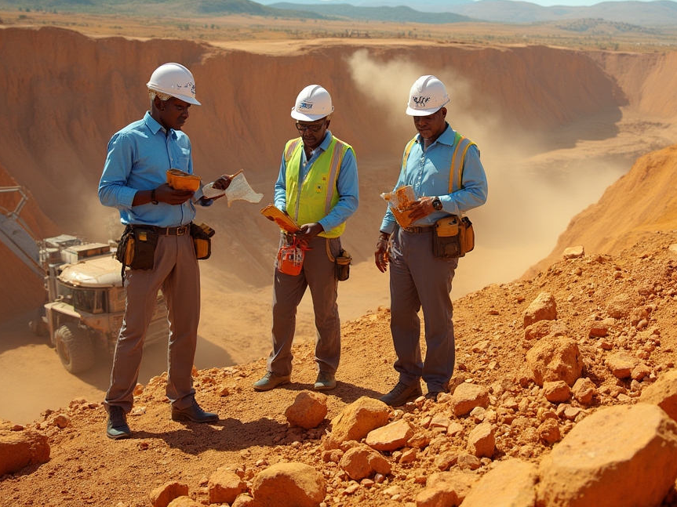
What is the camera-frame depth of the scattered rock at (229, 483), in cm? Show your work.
Edges: (208, 486), (247, 486)
Actual size across the line of sight ≈ 19.4 cm
Size in the image = 247 - 208 = 39 px
Focal length ≈ 620 px
Distance = focal length · actual size / size in the image = 620 · 19.4 / 39 = 308.4 cm
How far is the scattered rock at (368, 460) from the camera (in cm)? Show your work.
Edges: (339, 463), (390, 463)
Actual size across the line of sight ≈ 25.3 cm
Size in the image = 390 - 339 = 51 px
Distance = focal length · actual size / size in the image = 620 · 25.3 / 51 = 307.6 cm
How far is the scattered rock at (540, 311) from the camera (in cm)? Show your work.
Edges: (551, 294), (524, 327)
Actual size across the line of sight ≈ 32.2 cm
Size in the image = √((551 - 524)² + (327 - 294)²) = 43 px
Distance = focal length · actual size / size in the image = 620 · 32.2 / 43 = 464.3 cm
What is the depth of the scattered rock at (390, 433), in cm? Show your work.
Edges: (367, 444), (411, 426)
Actual size across the line of sight ≈ 25.5 cm
Size in the image = √((411 - 367)² + (444 - 426)²) = 48 px
Distance = focal length · actual size / size in the image = 620 · 25.5 / 48 = 329.4 cm
